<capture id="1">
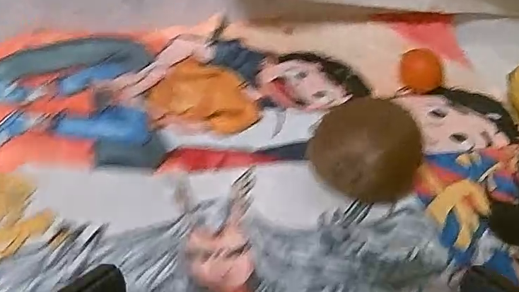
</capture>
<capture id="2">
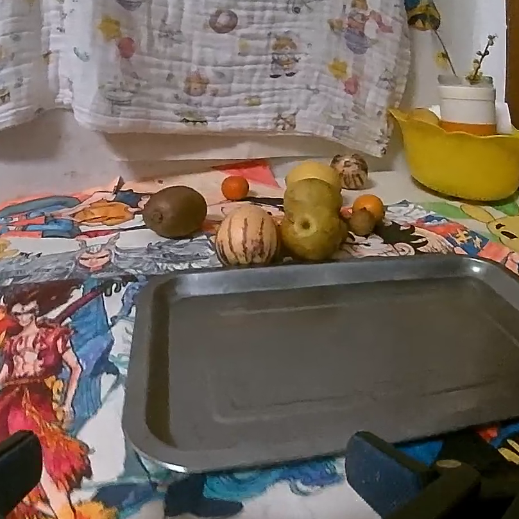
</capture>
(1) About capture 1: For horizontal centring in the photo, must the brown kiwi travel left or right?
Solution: left
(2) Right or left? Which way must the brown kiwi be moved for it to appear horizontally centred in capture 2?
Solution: right
